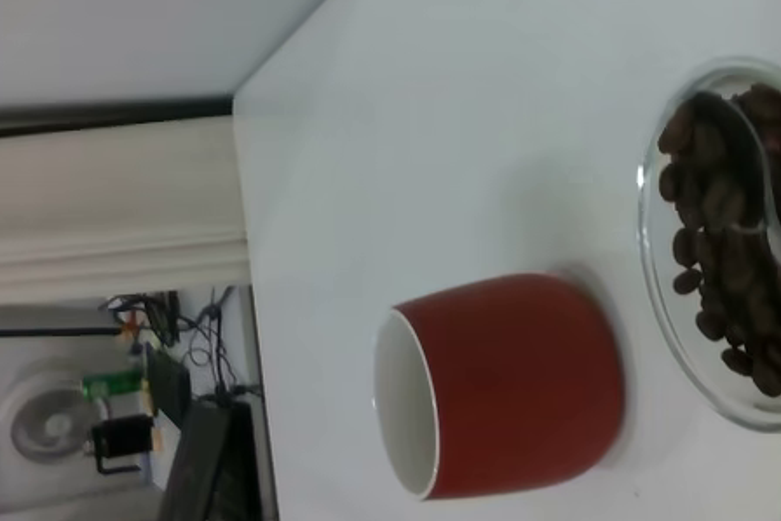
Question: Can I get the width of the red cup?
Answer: ~113 mm

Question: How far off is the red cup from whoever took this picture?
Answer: ~421 mm

